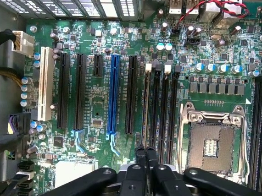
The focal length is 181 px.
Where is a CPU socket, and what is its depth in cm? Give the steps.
Location: (211, 143)
Edges: (178, 140), (246, 144)
Apparent size = sqrt((246 - 178)^2 + (144 - 140)^2) = 68 px
Physical size: about 7.7 cm
Depth = focal length * physical size / apparent size = 181 * 7.7 / 68 = 20.5 cm
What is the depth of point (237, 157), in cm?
20.6
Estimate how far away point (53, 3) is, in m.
0.183
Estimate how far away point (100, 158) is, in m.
0.219
